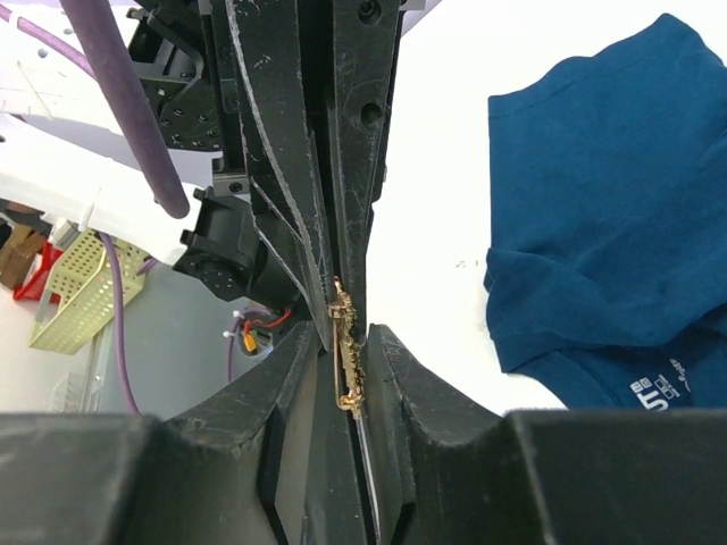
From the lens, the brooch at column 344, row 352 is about 16.0 cm away.
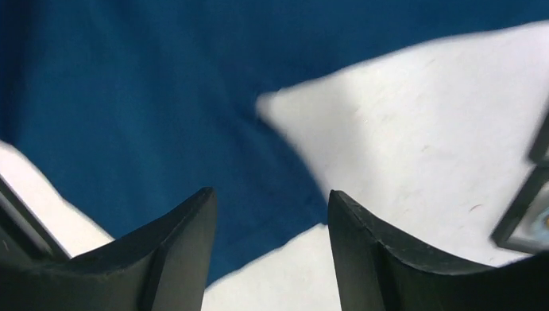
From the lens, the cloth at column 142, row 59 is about 20.5 cm away.
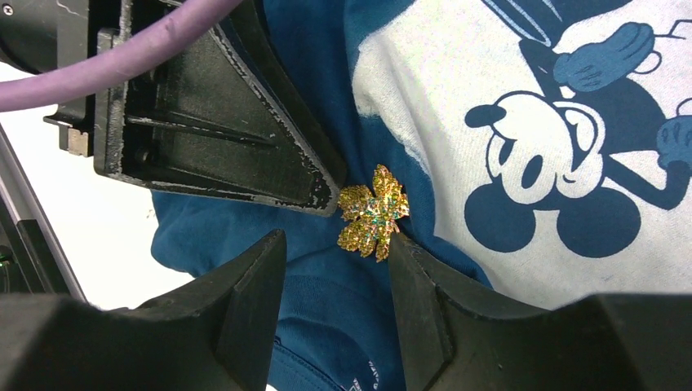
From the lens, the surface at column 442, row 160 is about 15.6 cm away.
